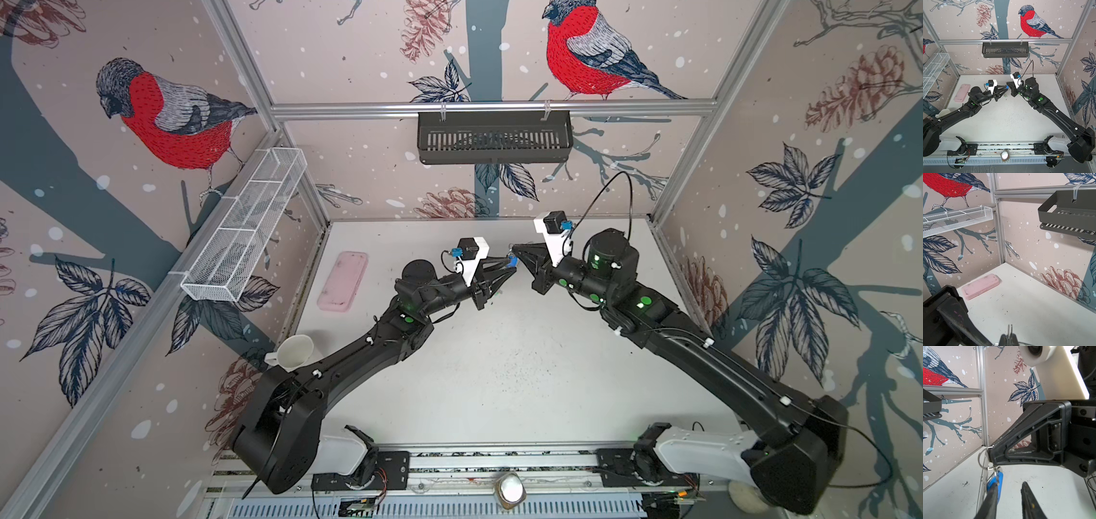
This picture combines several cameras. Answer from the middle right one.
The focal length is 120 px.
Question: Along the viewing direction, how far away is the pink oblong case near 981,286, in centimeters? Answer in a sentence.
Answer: Seen from the camera, the pink oblong case near 981,286 lies at a depth of 65.5 centimeters.

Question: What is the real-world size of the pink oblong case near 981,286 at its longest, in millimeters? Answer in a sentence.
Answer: The physical length of the pink oblong case near 981,286 comes to roughly 207 millimeters.

